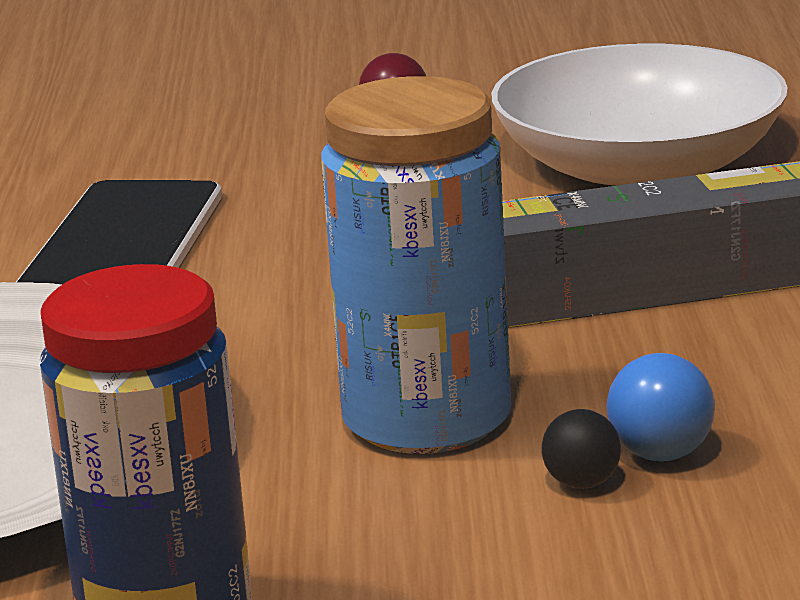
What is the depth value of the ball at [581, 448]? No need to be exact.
838 millimeters
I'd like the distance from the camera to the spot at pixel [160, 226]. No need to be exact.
1106 millimeters
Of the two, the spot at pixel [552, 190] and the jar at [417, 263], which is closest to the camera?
the jar at [417, 263]
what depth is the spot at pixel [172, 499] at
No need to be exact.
734 millimeters
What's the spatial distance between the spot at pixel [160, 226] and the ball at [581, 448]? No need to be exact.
343 millimeters
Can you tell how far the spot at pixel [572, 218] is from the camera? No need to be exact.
985 millimeters
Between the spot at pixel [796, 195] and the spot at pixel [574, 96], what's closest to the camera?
the spot at pixel [796, 195]
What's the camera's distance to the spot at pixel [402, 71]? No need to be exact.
1225 millimeters
